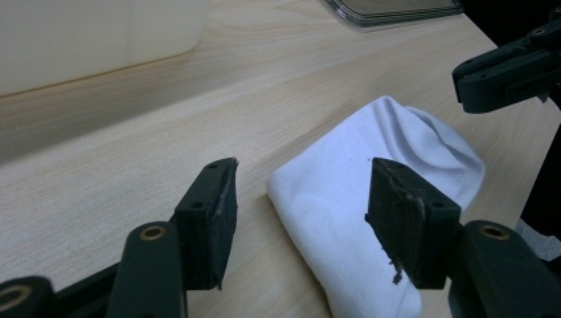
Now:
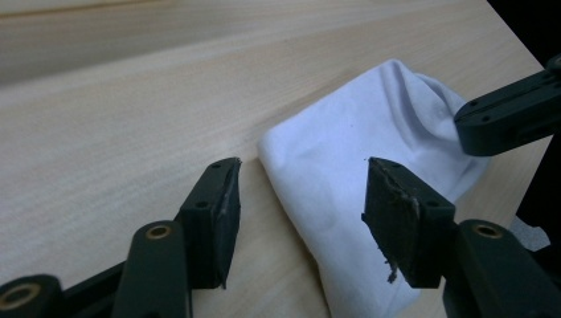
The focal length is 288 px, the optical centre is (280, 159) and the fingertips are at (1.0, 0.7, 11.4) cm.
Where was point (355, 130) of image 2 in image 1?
[353, 164]
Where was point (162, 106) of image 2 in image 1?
[180, 153]
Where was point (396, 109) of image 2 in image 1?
[390, 141]
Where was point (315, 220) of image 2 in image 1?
[320, 251]
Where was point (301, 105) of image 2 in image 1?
[303, 141]
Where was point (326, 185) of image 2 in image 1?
[329, 217]
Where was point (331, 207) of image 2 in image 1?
[334, 237]
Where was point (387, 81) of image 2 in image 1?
[380, 116]
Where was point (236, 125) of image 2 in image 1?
[245, 165]
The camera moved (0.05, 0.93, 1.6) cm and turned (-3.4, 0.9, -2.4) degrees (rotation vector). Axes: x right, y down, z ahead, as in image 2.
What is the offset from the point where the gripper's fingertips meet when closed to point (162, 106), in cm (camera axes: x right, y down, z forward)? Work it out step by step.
Same point in image 1: (180, 153)
Lens distortion: small
Without the rotation = (180, 153) rotated by (3.4, -0.9, 2.4) degrees = (175, 131)
Disparity in y = 131 - 106 = 25 px
Pixels from centre = 131 - 159 = -28 px
Depth = (focal length * move down - pixels from centre * move ahead) / disparity = (288 * 0.93 - (-28) * 1.6) / 25 = (267.84 - (-44.8)) / 25 = 312.64 / 25 = 12.5 cm
Right of the camera = (x - centre x) * depth / focal length = (162 - 280) * 12.5 / 288 = -5.1 cm
Down from the camera = (y - centre y) * depth / focal length = (106 - 159) * 12.5 / 288 = -2.3 cm
Offset = (right, down, depth) - fingertips = (-5.1, -2.3, 12.5) - (1.0, 0.7, 11.4) = (-6.1, -3.0, 1.1) cm
Would the fingertips close on that exact spot? no
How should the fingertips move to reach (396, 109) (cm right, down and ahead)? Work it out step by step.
Same point in image 1: (390, 141)
Lens distortion: small
Without the rotation = (390, 141) rotated by (3.4, -0.9, 2.4) degrees = (386, 128)
Disparity in y = 128 - 109 = 19 px
Pixels from centre = 128 - 159 = -31 px
Depth = (focal length * move down - pixels from centre * move ahead) / disparity = (288 * 0.93 - (-31) * 1.6) / 19 = (267.84 - (-49.6)) / 19 = 317.44 / 19 = 16.7 cm
Right of the camera = (x - centre x) * depth / focal length = (396 - 280) * 16.7 / 288 = 6.7 cm
Down from the camera = (y - centre y) * depth / focal length = (109 - 159) * 16.7 / 288 = -2.9 cm
Offset = (right, down, depth) - fingertips = (6.7, -2.9, 16.7) - (1.0, 0.7, 11.4) = (5.7, -3.6, 5.3) cm
Would the fingertips close on that exact spot? no
